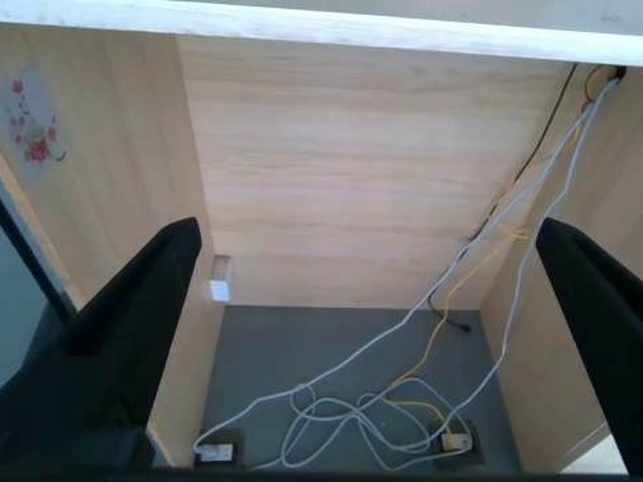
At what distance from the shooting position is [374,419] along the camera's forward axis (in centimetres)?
104.8

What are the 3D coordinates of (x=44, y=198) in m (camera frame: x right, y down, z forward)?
(-0.237, -0.036, 0.400)

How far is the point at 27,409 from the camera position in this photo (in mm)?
74

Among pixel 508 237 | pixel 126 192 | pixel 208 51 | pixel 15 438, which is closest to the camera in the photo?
pixel 15 438

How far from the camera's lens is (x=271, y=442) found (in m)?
1.010

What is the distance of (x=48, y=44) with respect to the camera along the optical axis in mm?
407

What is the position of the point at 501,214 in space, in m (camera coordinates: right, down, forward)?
(0.404, -0.056, 0.990)

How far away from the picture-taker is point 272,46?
0.753 meters

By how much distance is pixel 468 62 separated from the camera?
778 millimetres

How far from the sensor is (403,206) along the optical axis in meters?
0.987

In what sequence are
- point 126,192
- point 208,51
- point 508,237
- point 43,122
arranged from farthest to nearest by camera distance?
point 508,237
point 208,51
point 126,192
point 43,122

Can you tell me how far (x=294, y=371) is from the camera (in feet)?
3.646

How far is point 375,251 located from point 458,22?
33.51 inches

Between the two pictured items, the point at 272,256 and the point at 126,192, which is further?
the point at 272,256

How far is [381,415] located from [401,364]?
0.459 feet

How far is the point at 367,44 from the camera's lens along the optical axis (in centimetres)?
25.2

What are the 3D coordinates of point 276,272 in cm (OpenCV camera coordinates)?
(-10.8, 8.1, 113.0)

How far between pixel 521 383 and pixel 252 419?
0.623 m

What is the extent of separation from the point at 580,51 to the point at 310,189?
2.358ft

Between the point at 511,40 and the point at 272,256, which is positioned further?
the point at 272,256

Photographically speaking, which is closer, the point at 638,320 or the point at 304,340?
the point at 638,320

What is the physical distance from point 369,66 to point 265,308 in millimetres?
697

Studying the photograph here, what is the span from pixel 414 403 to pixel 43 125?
0.954 metres
